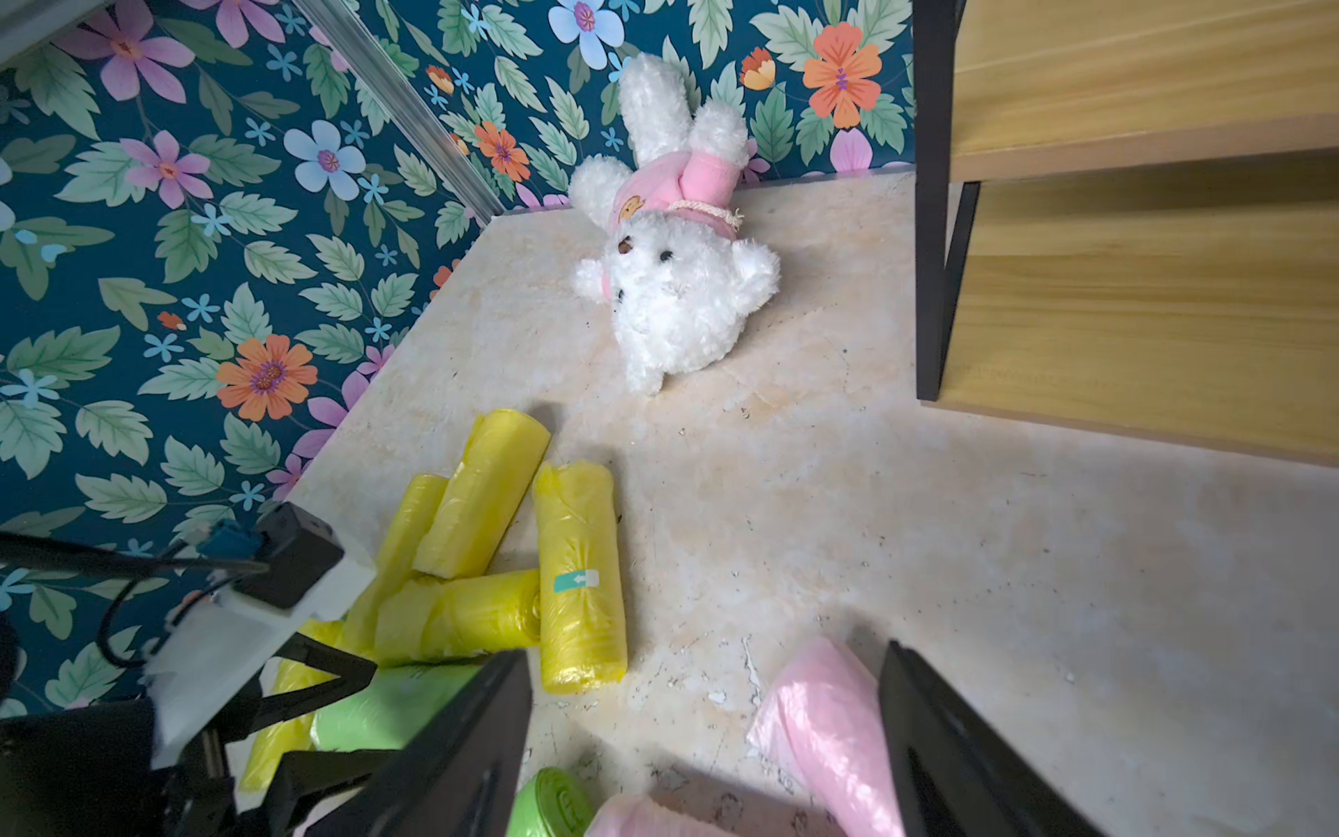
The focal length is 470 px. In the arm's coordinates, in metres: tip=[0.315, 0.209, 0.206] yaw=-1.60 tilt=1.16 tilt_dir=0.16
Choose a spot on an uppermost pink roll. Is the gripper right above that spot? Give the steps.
Uppermost pink roll: pixel (827, 725)
Going straight down, the gripper lands at: (839, 741)
Error right in the image ≈ -0.003 m
Error up in the image ≈ 0.006 m
Image right, in the arm's axes = (cos(yaw), sin(yaw)) = (cos(-1.60), sin(-1.60)) = (-0.029, -1.000)
Image up, in the arm's axes = (-sin(yaw), cos(yaw)) = (1.000, -0.029)
Move = error right × image right + error up × image up = -0.003 × (-0.029, -1.000) + 0.006 × (1.000, -0.029) = (0.006, 0.003) m
New position = tip + move = (0.315, 0.209) + (0.006, 0.003) = (0.321, 0.212) m
Distance to move = √(0.006² + 0.003²) = 0.007 m
Lined up (within 0.02 m)? 0.007 < 0.02, so yes
